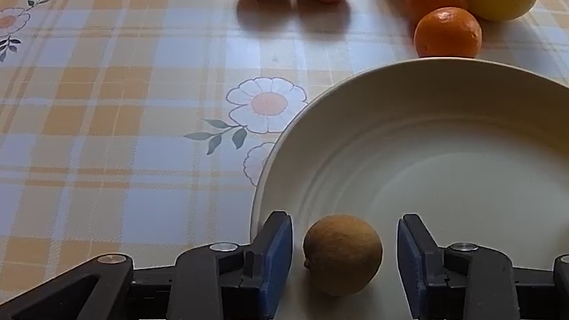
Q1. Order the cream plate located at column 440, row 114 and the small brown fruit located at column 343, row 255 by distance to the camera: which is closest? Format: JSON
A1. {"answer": "small brown fruit"}

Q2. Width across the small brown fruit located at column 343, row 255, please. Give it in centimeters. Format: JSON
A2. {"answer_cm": 2.4}

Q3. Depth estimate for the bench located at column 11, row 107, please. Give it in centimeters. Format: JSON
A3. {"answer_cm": 21.3}

